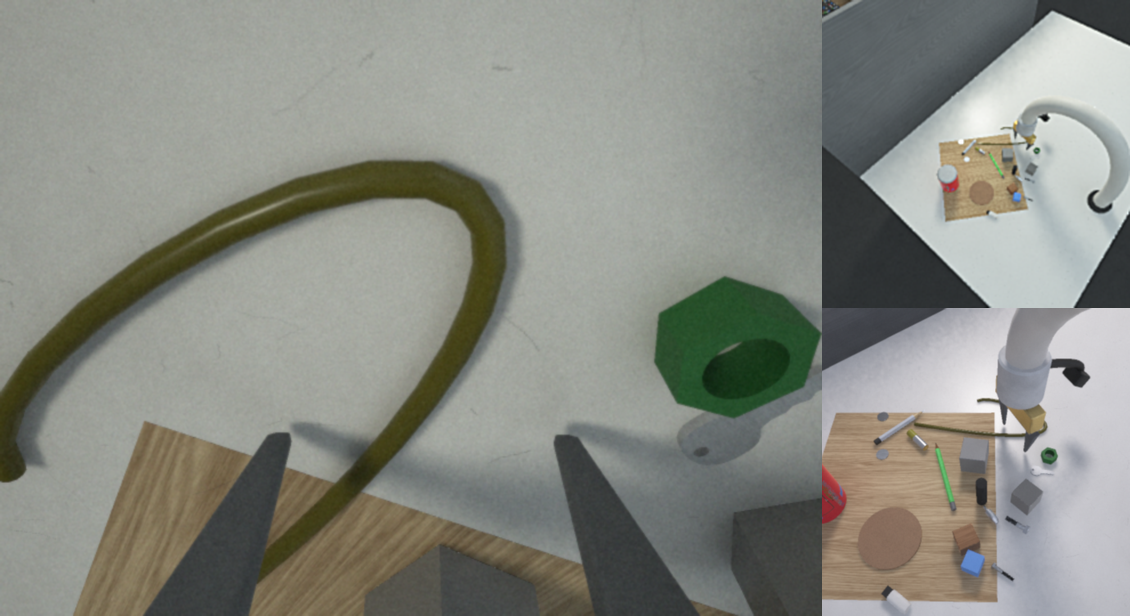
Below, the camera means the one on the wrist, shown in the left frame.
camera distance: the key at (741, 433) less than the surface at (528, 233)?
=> No
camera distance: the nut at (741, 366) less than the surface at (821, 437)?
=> Yes
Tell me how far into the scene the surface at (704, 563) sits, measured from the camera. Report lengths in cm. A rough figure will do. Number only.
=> 18
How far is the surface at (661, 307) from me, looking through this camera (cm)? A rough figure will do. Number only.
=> 11
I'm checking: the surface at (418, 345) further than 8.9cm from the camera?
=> Yes
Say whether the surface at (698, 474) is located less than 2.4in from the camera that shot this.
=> No
